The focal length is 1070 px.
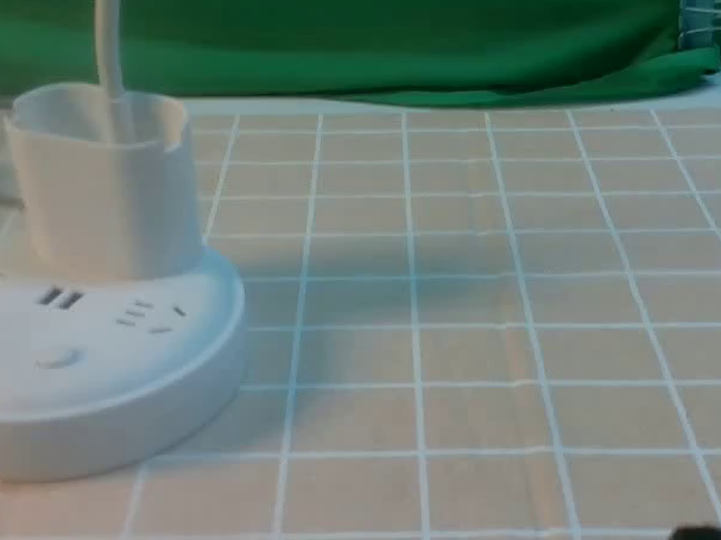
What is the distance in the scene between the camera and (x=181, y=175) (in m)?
0.404

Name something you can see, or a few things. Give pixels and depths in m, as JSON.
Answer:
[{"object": "binder clip", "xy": [713, 18], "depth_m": 0.634}, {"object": "desk lamp", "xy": [46, 361], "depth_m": 0.367}]

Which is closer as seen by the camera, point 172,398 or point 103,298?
point 172,398

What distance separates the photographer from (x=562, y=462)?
369 mm

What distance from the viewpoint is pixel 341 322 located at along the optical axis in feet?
1.453

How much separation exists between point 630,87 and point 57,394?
1.343 feet

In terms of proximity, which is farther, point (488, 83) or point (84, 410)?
point (488, 83)

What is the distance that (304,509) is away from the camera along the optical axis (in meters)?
0.350

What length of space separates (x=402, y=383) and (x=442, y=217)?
0.440 feet

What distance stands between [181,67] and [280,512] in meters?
0.364

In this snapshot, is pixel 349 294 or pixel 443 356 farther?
pixel 349 294

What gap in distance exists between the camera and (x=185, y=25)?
25.12 inches

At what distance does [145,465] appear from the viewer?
1.210 feet

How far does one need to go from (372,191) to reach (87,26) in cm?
21.8

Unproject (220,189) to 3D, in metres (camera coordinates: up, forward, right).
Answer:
(0.041, 0.547, -0.071)

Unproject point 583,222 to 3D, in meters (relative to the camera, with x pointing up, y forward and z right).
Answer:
(0.023, 0.514, 0.107)

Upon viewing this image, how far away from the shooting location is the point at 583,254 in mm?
488

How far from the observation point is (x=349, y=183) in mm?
552
